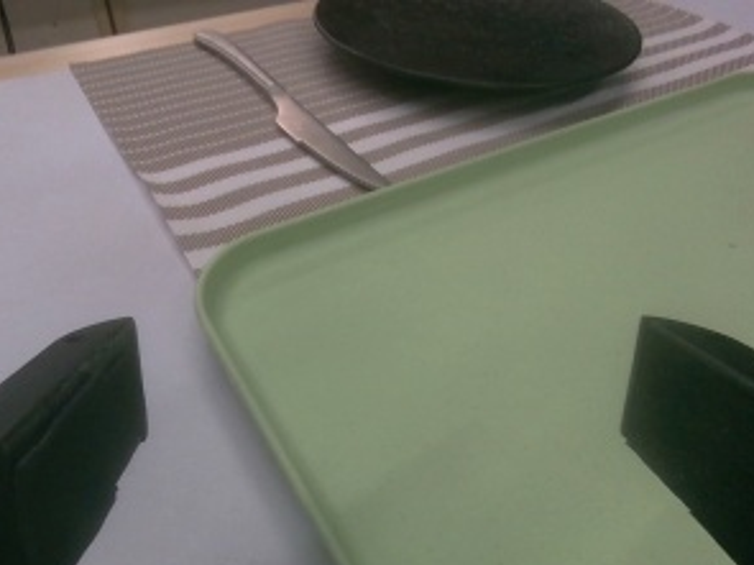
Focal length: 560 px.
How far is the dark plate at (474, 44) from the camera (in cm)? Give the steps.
Actual size: about 19.1 cm
Edge pixels: (333, 44), (640, 44)
Size in pixels = 640 - 333 = 307 px
Distance = focal length * actual size / size in pixels = 560 * 19.1 / 307 = 34.8 cm
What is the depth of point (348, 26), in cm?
36.2
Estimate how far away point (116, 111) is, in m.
0.311
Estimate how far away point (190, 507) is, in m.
0.158
